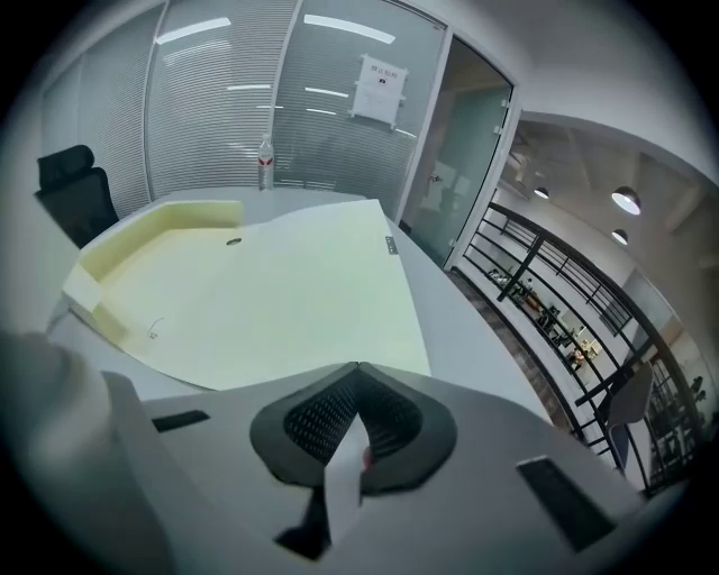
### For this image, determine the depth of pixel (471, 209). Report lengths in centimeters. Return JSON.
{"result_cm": 161.7}

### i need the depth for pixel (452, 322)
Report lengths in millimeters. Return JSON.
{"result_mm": 220}

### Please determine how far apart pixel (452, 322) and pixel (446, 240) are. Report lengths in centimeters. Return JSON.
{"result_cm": 195.1}

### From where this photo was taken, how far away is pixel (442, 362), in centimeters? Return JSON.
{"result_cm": 16.7}

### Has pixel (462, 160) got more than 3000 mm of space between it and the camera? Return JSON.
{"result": false}

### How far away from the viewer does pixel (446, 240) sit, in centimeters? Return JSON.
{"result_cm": 186.6}

